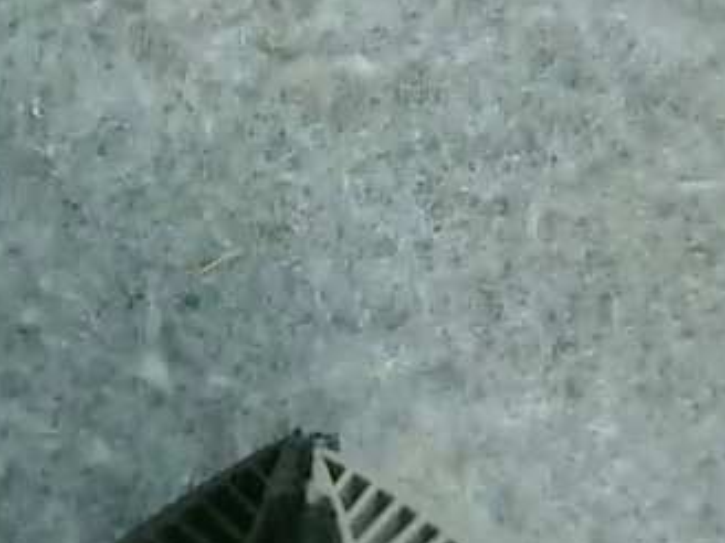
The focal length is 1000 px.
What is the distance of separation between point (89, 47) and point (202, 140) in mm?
21

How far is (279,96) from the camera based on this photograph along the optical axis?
14.2cm

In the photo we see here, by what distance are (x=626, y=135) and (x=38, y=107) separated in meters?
0.08

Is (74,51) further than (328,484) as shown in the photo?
Yes

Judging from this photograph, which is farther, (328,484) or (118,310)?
(118,310)

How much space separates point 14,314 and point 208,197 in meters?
0.03

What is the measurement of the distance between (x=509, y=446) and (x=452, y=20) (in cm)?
6.0

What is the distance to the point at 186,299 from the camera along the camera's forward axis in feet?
0.45

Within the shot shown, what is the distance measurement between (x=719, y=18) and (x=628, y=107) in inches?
0.72

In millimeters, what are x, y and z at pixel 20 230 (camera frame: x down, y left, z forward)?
(-6, 47, 139)

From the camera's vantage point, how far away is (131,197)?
5.50 inches

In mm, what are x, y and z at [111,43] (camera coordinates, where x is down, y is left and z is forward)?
(-32, 36, 143)

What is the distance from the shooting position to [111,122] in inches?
5.57

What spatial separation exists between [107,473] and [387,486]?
0.142 ft

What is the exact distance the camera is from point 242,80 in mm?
142

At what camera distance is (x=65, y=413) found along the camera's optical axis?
135 millimetres

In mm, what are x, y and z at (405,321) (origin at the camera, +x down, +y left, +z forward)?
(7, -6, 137)

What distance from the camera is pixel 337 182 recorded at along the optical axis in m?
0.14

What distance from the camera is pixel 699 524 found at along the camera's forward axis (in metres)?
0.13

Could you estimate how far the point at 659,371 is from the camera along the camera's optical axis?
13.6 cm

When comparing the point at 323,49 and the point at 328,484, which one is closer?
the point at 328,484
